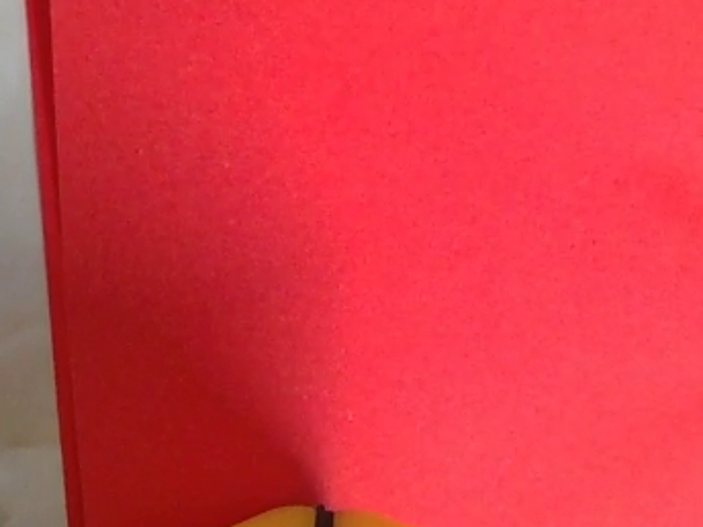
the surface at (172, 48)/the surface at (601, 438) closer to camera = surface at (172, 48)
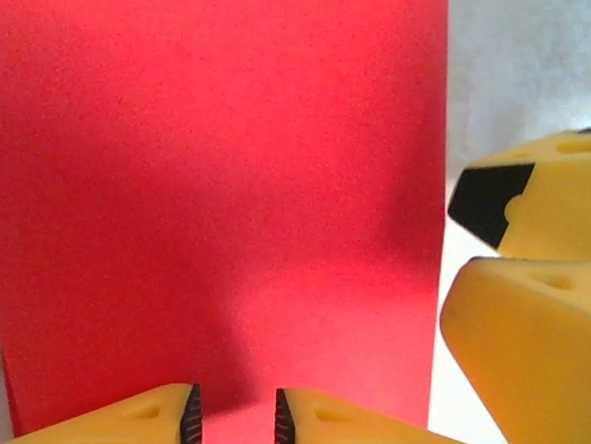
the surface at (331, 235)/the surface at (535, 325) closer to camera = surface at (535, 325)
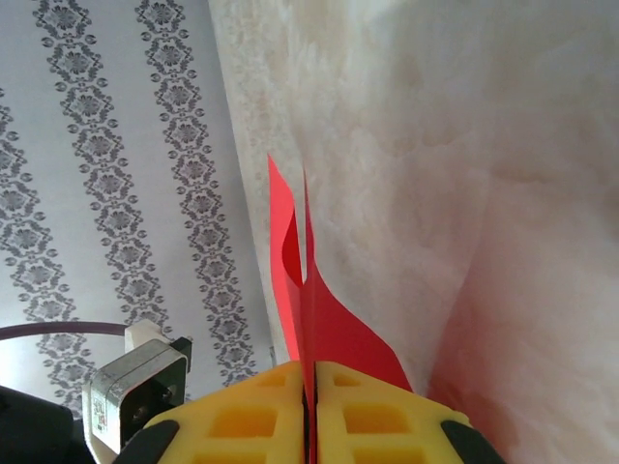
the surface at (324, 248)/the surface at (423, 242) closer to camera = surface at (423, 242)
